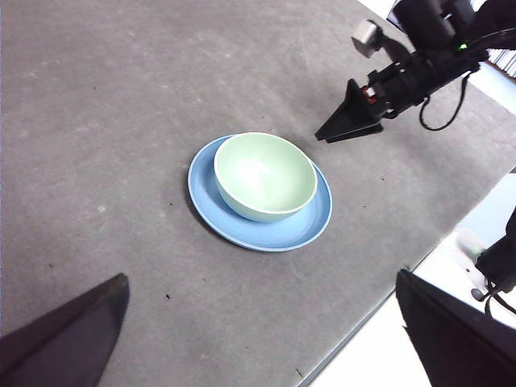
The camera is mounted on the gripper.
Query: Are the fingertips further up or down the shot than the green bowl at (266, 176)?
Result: Down
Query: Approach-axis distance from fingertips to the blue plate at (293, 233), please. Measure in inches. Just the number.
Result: 13
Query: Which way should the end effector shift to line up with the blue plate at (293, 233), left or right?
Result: right
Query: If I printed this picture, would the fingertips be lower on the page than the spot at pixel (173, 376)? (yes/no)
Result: No
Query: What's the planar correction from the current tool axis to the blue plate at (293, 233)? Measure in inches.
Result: right: 1, then down: 6
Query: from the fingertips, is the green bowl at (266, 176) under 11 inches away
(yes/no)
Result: No
